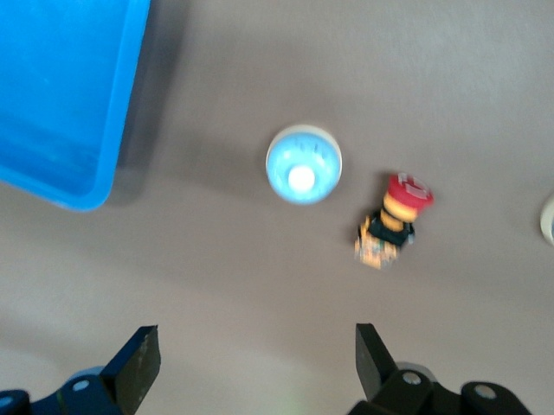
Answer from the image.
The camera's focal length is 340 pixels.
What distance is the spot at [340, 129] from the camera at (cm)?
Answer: The depth is 27.5 cm.
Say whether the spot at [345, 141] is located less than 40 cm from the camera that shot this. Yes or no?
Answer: yes
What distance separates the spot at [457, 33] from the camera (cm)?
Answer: The spot at [457, 33] sits about 23.6 cm away.
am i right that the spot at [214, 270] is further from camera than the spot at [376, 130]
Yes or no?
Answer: yes
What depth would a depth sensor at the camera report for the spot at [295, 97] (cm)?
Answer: 26.8 cm from the camera.
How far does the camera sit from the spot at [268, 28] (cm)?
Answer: I'd estimate 24.8 cm.
